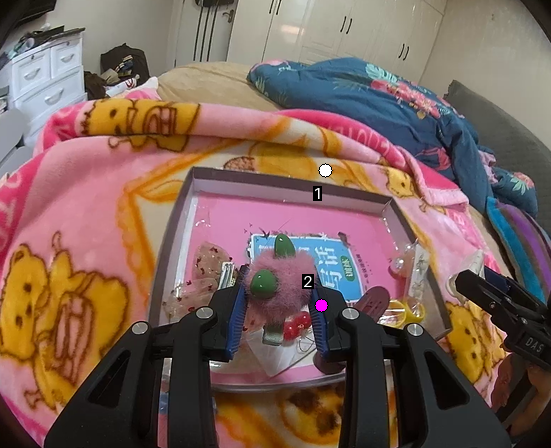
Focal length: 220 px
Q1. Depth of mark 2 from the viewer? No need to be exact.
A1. Depth: 3 in.

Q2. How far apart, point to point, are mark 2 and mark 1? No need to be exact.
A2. Just about 13 in.

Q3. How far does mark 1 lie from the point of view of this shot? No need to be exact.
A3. I'd say 15 in.

